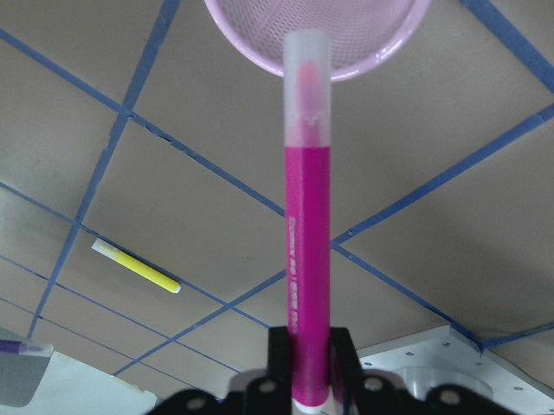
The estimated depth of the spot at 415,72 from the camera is 26.6 centimeters.
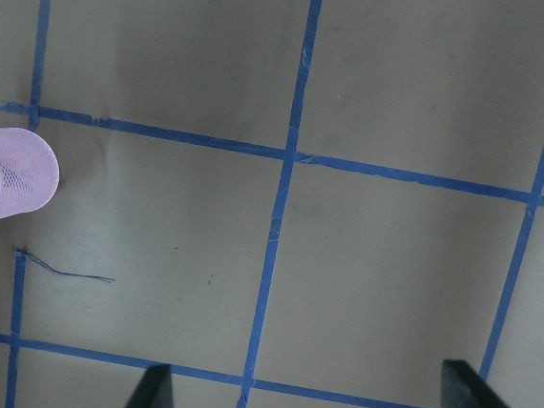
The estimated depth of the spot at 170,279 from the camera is 44.7 centimeters.
